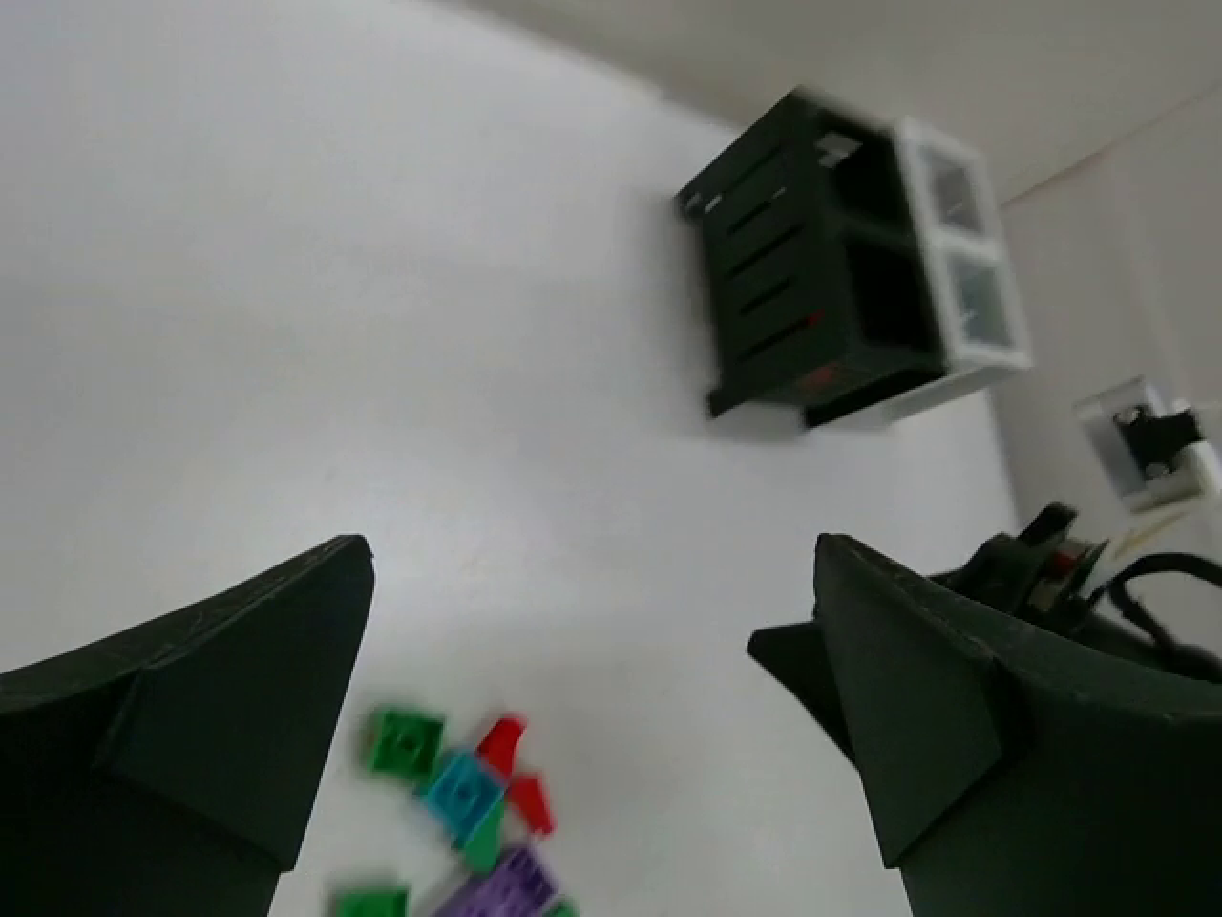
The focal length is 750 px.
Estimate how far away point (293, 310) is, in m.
0.40
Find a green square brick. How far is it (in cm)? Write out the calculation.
Pixel: (405, 753)
Edges: (401, 777), (411, 711)
Apparent span = √((411 − 401)² + (777 − 711)²) = 67 px
Real span ≈ 3.0 cm
Depth = focal length × real span ÷ apparent span = 750 × 3.0 ÷ 67 = 33.6 cm
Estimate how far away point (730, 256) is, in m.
0.54
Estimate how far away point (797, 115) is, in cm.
48.6
